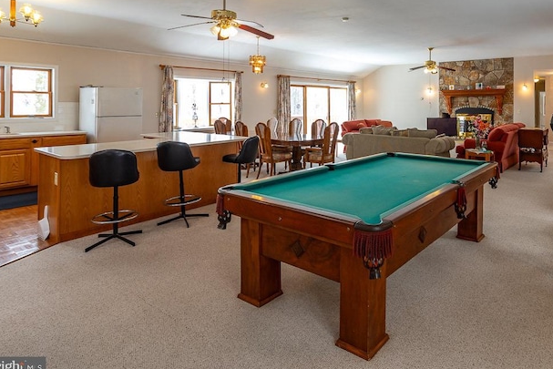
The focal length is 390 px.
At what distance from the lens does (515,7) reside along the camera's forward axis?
6385mm

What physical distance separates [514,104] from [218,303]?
1295 cm

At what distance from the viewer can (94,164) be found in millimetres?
3817

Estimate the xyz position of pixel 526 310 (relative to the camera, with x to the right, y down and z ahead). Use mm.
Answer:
(1753, 883, 2763)

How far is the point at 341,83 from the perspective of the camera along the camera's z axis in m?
14.2

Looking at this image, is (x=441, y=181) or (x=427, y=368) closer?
(x=427, y=368)

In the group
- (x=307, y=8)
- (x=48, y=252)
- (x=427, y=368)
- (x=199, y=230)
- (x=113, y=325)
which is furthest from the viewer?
(x=307, y=8)

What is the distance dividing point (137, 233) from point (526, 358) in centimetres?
376

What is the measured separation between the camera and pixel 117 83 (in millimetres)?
8166

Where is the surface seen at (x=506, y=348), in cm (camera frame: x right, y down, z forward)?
(135, 97, 232)

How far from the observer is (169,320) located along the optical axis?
265 centimetres

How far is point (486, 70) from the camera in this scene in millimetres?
12836

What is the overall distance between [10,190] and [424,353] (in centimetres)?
680

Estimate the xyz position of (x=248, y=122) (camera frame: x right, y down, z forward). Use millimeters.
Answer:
(-809, -1773, 11183)

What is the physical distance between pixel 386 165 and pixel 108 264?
2900 millimetres

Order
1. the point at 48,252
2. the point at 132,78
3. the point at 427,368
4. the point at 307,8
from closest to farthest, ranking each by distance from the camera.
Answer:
the point at 427,368 < the point at 48,252 < the point at 307,8 < the point at 132,78

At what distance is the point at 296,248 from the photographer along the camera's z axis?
258cm

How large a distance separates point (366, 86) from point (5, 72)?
12058 mm

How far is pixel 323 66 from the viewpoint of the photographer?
12.8 m

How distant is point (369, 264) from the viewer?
2032 millimetres

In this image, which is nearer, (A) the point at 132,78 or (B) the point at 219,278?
(B) the point at 219,278

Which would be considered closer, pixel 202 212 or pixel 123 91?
pixel 202 212

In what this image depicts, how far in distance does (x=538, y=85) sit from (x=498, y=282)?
15019mm
